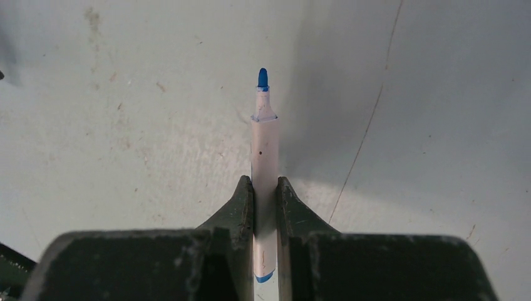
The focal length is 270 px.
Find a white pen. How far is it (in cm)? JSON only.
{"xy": [264, 119], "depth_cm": 11.7}
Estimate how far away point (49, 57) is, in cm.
17.9
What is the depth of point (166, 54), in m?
0.152
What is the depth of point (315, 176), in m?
0.151
